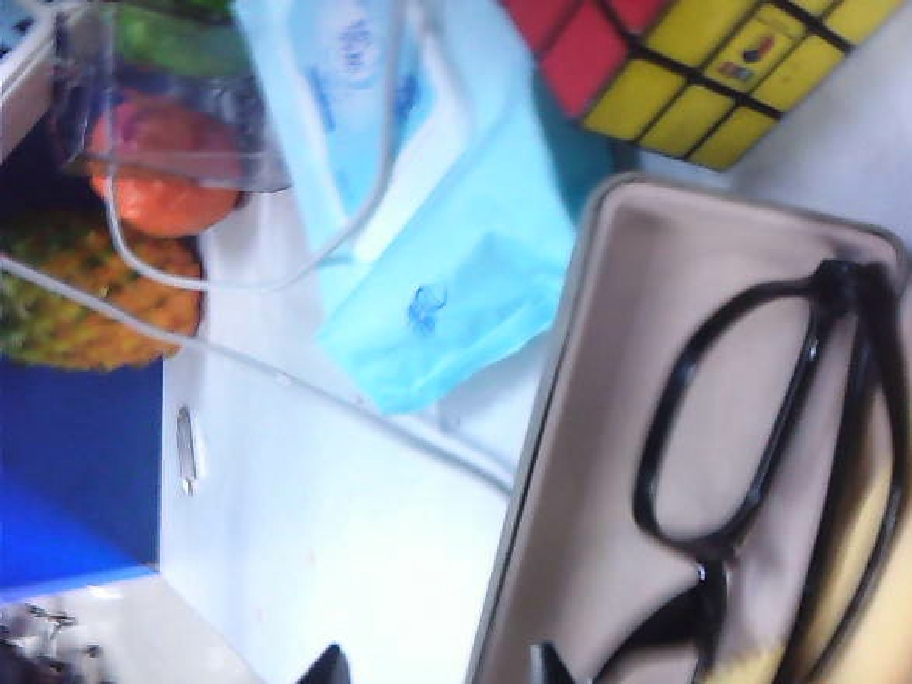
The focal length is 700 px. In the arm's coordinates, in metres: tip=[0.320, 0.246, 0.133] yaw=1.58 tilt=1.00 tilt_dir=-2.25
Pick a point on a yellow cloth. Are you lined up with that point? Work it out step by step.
Yellow cloth: pixel (870, 621)
Going straight down, the gripper lands at: (805, 549)
Offset right in the picture ≈ 0.022 m
Offset up in the picture ≈ -0.005 m
Picture right, in the arm's axes = (cos(yaw), sin(yaw)) = (cos(1.58), sin(1.58)) = (-0.009, 1.000)
Picture up, in the arm's axes = (-sin(yaw), cos(yaw)) = (-1.000, -0.009)
Move = offset right × picture right + offset up × picture up = 0.022 × (-0.009, 1.000) + (-0.005) × (-1.000, -0.009) = (0.005, 0.022) m
Target = tip + move = (0.320, 0.246) + (0.005, 0.022) = (0.325, 0.268) m
Distance to move = √(0.005² + 0.022²) = 0.023 m
Lined up (within 0.02 m)? 0.023 ≥ 0.02, so no
